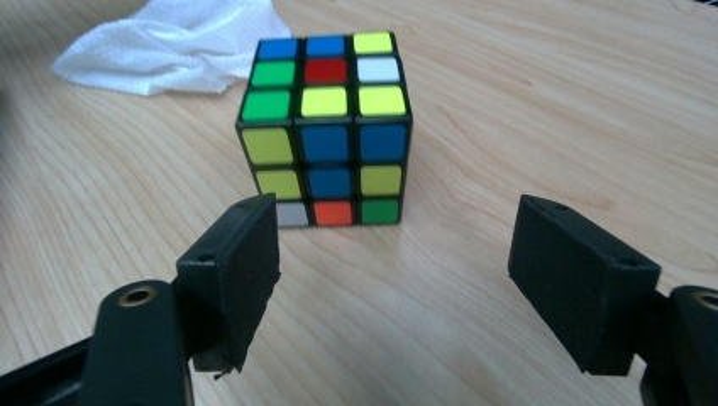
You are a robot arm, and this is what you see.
farther from camera: the point at (x=302, y=342) than the point at (x=491, y=53)?
=> No
Which of these two is further from the camera: the point at (x=657, y=227), the point at (x=190, y=117)?
=> The point at (x=190, y=117)
which one closer to camera, the point at (x=625, y=340) or the point at (x=361, y=256)?
=> The point at (x=625, y=340)
The point at (x=183, y=210) is how far from the camera? No need to be exact.
=> 16 cm
how far between the point at (x=625, y=340) and the point at (x=302, y=342)
No need to be exact.
=> 9 cm
